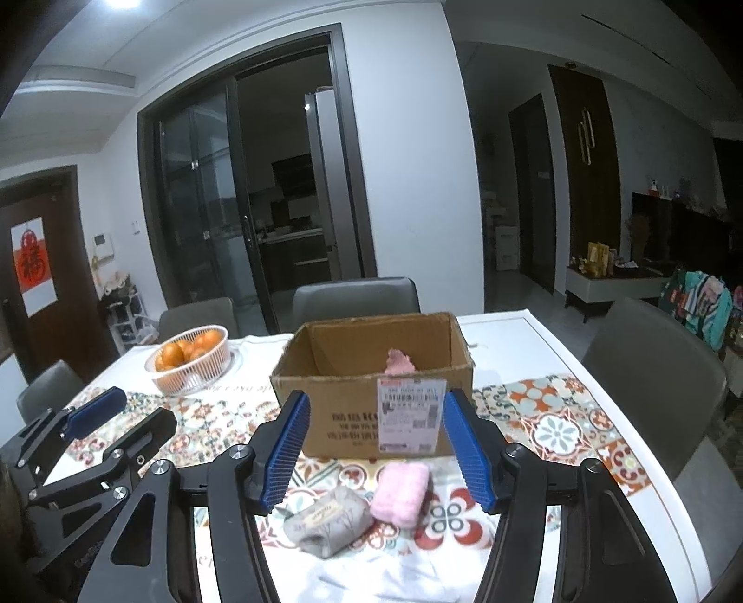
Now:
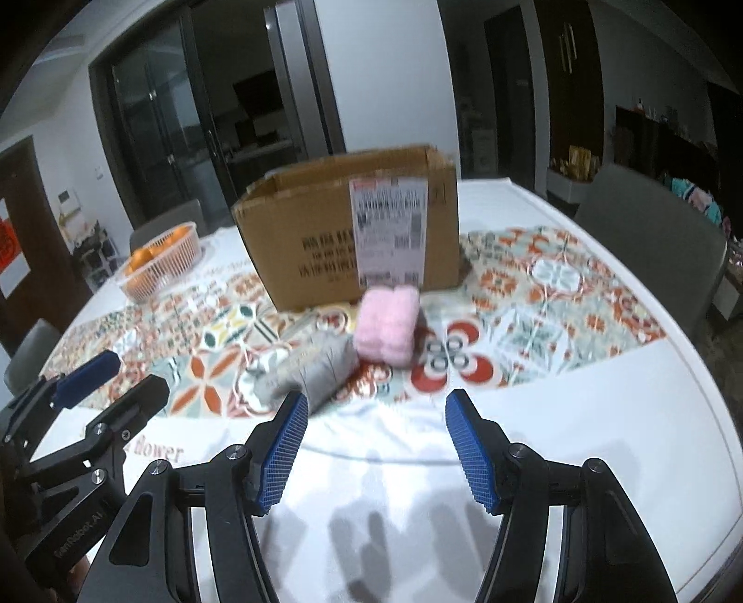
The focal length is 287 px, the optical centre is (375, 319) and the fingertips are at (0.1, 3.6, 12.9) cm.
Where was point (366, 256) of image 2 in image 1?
[387, 431]
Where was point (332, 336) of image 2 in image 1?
[352, 497]
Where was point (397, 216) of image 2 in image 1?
[417, 406]
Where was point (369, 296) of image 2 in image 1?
[386, 475]
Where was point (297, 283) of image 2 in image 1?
[325, 441]
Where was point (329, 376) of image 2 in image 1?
[349, 533]
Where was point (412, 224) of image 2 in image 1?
[430, 412]
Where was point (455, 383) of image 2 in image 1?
[449, 543]
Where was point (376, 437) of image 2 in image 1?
[381, 580]
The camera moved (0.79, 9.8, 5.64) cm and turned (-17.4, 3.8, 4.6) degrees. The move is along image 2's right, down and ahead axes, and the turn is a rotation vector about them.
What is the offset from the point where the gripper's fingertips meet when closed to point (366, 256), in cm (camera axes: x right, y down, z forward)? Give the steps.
Same point in image 1: (387, 431)
Lens distortion: too large to triangulate
Depth by eye: about 29.9 cm
Right of the camera: about -1.0 cm
Down from the camera: about -6.7 cm
From the fingertips = (right, down, depth) - fingertips = (-1.0, -6.7, 29.9) - (0.1, 3.6, 12.9) = (-1.1, -10.3, 17.0) cm
Between the fingers? no
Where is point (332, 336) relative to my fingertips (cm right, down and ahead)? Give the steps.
Same point in image 1: (352, 497)
Lens distortion: too large to triangulate
Depth by eye: about 26.7 cm
Right of the camera = (x - centre x) * depth / focal length = (332 - 375) * 26.7 / 287 = -4.0 cm
Down from the camera = (y - centre y) * depth / focal length = (336 - 319) * 26.7 / 287 = 1.6 cm
From the fingertips = (right, down, depth) - fingertips = (-4.0, 1.6, 26.7) - (0.1, 3.6, 12.9) = (-4.1, -2.0, 13.8) cm
Between the fingers? no
